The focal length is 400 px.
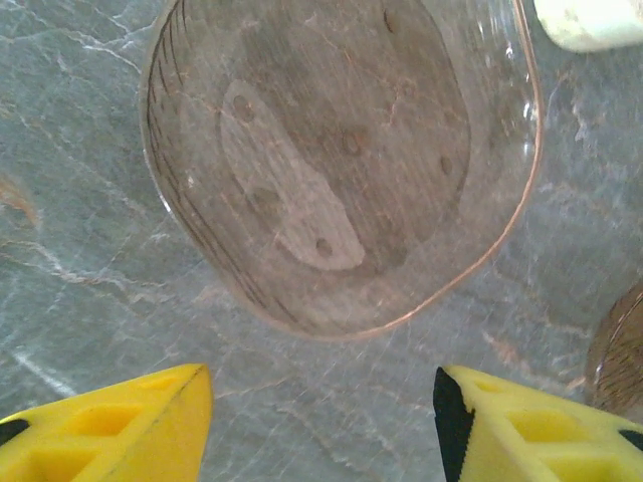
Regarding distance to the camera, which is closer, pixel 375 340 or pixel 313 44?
pixel 313 44

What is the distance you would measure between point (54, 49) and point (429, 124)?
0.135 m

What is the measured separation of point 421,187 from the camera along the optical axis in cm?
17.4

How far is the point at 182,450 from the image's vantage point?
7.7 cm

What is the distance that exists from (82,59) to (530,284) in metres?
0.226

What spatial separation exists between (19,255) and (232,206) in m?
0.070

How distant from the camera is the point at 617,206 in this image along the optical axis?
0.223 metres

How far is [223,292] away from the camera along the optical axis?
0.508ft

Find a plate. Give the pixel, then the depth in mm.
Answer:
[337, 161], 157 mm

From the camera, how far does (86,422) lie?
7.1 cm

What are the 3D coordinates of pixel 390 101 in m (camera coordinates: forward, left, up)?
(0.158, -0.029, 0.056)

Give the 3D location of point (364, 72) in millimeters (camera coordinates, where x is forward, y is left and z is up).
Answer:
(151, -18, 65)

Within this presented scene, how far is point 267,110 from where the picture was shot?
14.2 centimetres

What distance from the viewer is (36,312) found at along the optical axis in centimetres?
13.3

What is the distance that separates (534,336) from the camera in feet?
0.750

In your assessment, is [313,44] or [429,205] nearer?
[313,44]

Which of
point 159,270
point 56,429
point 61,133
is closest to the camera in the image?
point 56,429

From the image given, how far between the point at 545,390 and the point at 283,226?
20.6cm
